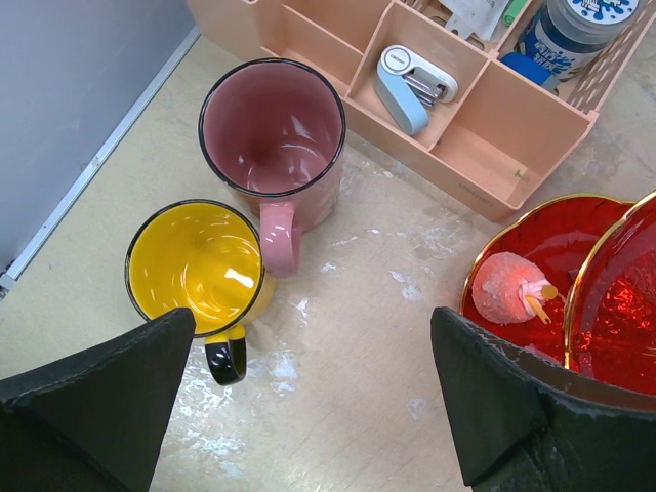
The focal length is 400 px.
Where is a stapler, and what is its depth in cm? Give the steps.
Location: (411, 84)
Endpoints: (381, 58), (431, 107)
Size in pixels = √((431 - 381)² + (107 - 58)²) = 70 px
Physical size ≈ 5.5 cm
Distance from the camera = focal length × physical size / size in pixels = 400 × 5.5 / 70 = 31.4 cm
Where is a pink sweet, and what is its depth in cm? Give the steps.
Location: (506, 276)
Endpoints: (493, 322), (524, 259)
Size in pixels = √((524 - 493)² + (322 - 259)²) = 70 px
Physical size ≈ 5.5 cm
Distance from the camera = focal length × physical size / size in pixels = 400 × 5.5 / 70 = 31.4 cm
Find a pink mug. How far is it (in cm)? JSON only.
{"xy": [272, 123], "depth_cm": 29.8}
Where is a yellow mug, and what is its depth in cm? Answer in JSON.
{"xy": [195, 255], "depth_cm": 32.6}
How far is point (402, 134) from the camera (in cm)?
31.6
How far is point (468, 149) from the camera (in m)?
0.357
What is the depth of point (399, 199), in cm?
35.0
